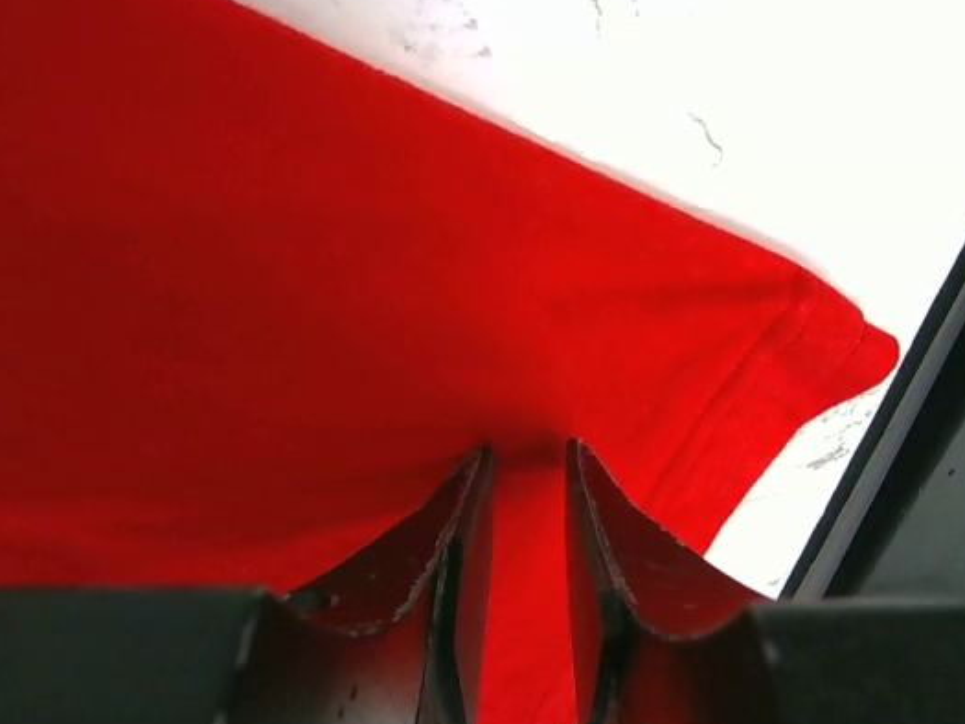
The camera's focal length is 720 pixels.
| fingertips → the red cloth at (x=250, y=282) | 66 mm. |
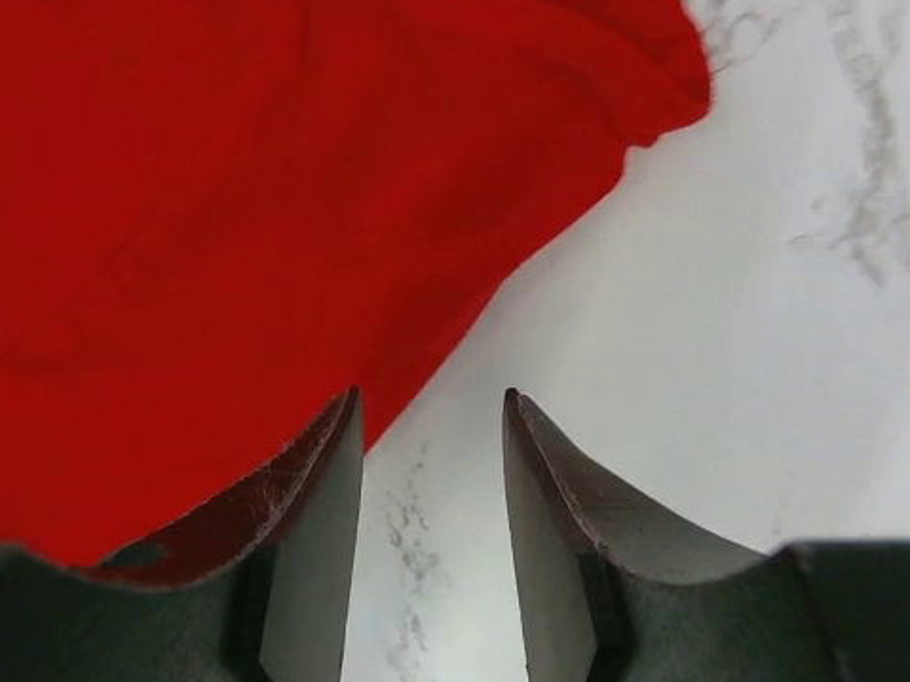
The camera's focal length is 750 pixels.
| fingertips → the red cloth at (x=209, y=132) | 80 mm. |
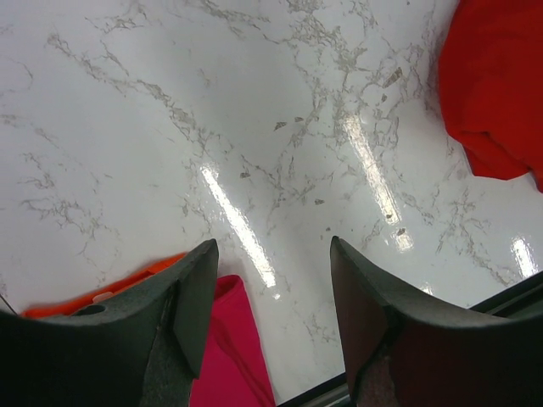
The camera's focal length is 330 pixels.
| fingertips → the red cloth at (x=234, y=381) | 249 mm. |
